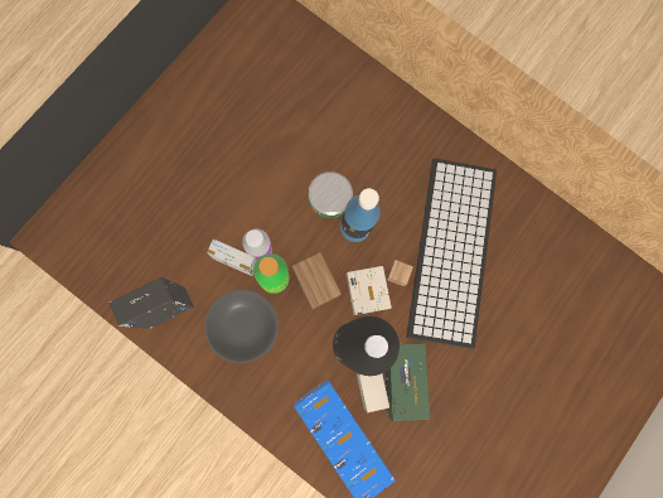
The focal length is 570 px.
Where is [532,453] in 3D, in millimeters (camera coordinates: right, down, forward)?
(375, 381, 1057)

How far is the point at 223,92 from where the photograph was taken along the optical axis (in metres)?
1.14

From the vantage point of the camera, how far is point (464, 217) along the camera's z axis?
3.624ft

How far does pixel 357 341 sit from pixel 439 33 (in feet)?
1.75

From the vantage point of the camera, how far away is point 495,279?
43.54 inches

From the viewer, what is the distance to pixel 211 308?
1026 mm

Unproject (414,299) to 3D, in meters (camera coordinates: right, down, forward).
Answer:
(0.157, 0.096, 1.077)

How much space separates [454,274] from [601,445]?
42.2cm

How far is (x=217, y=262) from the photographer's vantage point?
3.554ft

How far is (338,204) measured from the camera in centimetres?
107.7

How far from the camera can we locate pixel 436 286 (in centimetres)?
108.3

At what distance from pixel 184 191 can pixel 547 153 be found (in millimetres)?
688

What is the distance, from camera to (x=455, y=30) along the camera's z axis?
92.9 cm

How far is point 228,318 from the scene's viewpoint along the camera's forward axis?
3.489 feet

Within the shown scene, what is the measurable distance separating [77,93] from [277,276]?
455mm

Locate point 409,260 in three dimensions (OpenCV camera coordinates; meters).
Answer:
(0.151, 0.022, 1.103)
